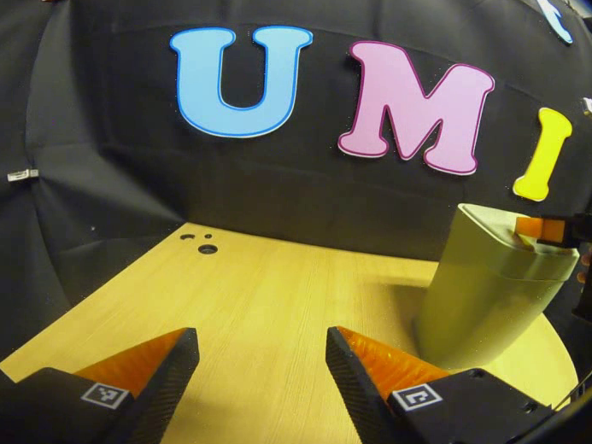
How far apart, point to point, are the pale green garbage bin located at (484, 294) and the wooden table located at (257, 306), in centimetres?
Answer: 43.5 centimetres
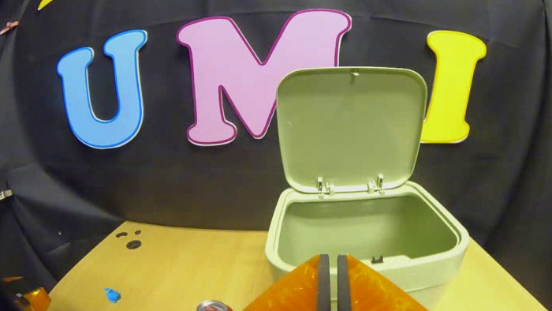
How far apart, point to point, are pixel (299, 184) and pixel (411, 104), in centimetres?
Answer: 20.0 centimetres
